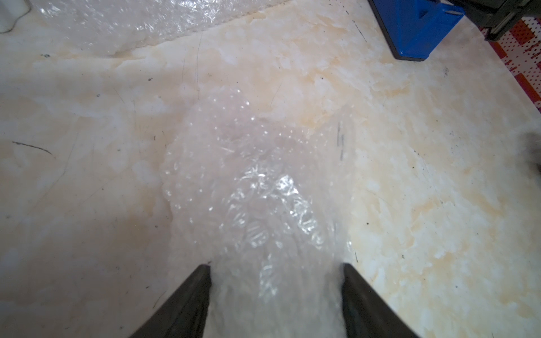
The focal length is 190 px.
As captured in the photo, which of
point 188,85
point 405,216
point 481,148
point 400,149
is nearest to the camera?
point 188,85

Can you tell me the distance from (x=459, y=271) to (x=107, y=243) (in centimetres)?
31.7

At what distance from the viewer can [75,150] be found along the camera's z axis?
0.449 feet

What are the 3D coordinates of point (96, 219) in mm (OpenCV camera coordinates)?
(-119, 33, 128)

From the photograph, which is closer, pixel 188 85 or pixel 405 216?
pixel 188 85

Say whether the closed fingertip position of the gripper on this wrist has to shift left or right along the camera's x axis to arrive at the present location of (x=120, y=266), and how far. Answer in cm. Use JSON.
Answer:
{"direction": "left", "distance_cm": 10.0}

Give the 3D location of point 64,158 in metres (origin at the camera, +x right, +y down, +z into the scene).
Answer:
(-0.148, -0.006, 0.134)

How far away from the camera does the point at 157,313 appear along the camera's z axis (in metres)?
0.065

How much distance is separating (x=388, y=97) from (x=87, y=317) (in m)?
0.344

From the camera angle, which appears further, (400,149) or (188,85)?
(400,149)

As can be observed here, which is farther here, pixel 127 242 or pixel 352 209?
pixel 352 209

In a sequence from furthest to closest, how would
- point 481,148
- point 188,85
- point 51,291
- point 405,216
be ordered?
point 481,148 > point 405,216 > point 188,85 > point 51,291

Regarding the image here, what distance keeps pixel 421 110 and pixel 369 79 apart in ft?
0.284

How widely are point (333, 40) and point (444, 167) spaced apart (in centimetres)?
21.1

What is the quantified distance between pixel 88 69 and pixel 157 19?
6.9 cm

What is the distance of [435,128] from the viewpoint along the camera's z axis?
0.259 m

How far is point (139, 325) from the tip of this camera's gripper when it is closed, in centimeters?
9.6

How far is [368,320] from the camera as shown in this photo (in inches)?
2.54

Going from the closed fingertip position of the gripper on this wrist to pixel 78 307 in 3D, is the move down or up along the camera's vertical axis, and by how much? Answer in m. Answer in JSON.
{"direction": "down", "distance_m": 0.028}

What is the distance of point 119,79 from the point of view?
0.161 m

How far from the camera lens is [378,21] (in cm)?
30.3

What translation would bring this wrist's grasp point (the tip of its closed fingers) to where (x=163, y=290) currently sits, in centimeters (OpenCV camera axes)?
(-7.3, 2.6, 3.0)

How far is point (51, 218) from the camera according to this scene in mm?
122

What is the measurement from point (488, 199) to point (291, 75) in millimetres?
292

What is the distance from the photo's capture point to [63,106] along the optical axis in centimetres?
14.4

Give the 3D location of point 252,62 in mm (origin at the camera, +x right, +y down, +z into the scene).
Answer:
(-22, -106, 206)

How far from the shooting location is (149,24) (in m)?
0.165
